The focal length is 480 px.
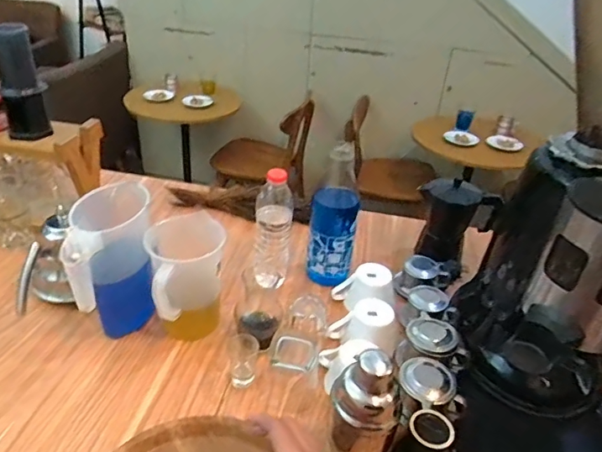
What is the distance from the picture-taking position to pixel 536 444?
2.141ft

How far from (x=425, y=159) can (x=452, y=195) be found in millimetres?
2010

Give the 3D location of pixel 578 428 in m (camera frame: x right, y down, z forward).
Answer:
(0.365, 0.268, 0.657)

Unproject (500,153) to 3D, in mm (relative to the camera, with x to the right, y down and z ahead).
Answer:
(788, -287, 1948)

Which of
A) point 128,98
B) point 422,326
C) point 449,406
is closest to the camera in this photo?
point 449,406

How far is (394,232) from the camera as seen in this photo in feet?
3.548

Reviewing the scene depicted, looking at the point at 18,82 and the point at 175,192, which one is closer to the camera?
the point at 18,82

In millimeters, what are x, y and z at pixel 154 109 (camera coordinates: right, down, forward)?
(-741, -589, 2400)

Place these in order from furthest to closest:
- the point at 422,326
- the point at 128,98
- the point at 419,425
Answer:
the point at 128,98
the point at 422,326
the point at 419,425

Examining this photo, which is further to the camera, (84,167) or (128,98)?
(128,98)

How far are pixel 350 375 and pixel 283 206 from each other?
13.78 inches

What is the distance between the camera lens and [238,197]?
1059mm

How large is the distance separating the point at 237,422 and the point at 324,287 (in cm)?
32.8

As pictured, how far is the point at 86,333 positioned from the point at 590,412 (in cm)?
73.2

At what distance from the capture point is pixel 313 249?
847 mm

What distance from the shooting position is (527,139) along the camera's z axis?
2.079m

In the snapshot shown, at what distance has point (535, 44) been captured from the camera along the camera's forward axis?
218.1 centimetres

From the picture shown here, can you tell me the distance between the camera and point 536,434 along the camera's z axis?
0.661m

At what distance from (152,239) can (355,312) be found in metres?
0.332

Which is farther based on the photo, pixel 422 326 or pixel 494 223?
pixel 494 223

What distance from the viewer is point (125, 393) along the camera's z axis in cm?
65.0

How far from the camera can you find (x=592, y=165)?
1.922 feet

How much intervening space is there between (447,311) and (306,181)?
2082mm
